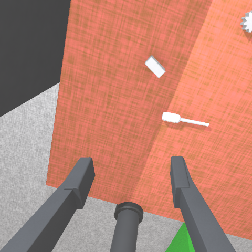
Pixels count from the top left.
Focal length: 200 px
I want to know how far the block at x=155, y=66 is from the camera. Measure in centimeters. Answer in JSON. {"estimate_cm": 40.6}
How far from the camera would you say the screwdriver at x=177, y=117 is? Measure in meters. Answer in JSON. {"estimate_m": 0.458}
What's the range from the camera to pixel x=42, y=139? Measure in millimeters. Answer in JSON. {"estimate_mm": 1653}
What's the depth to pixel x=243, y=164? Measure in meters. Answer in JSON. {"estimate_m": 0.507}
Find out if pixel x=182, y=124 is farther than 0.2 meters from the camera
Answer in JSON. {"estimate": true}
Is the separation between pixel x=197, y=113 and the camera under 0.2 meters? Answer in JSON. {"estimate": false}
